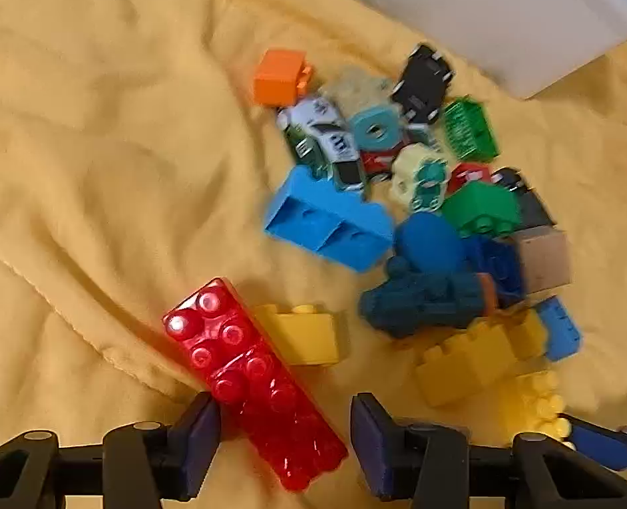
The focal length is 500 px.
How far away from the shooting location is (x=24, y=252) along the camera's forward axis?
0.146 meters

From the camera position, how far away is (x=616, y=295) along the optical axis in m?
0.319

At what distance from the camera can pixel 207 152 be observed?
0.657ft

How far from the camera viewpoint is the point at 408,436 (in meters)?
0.102

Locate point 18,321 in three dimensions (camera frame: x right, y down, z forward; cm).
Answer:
(-9.5, 2.0, 13.9)

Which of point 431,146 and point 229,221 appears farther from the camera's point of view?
point 431,146

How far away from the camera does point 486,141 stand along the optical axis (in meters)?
0.281

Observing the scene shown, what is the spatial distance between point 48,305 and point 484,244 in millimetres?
200

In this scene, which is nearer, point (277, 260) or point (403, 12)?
point (277, 260)

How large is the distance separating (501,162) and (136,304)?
0.241 meters

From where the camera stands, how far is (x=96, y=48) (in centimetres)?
19.3

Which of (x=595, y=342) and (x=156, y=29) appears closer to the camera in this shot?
(x=156, y=29)

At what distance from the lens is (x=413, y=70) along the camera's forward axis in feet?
0.897

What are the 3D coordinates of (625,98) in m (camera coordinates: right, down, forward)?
(0.349, -0.180, 0.456)

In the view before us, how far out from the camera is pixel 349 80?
0.238 meters

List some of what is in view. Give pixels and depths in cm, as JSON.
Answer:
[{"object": "long red brick", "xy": [254, 379], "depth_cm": 14.1}, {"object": "orange brick", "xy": [282, 76], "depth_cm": 21.5}, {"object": "light blue brick", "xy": [325, 223], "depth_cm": 19.7}, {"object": "short yellow brick", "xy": [301, 332], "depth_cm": 17.4}, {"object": "dark teal toy train", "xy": [426, 295], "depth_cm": 20.4}]

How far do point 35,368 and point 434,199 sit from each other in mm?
194

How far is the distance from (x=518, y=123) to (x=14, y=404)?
32.9 cm
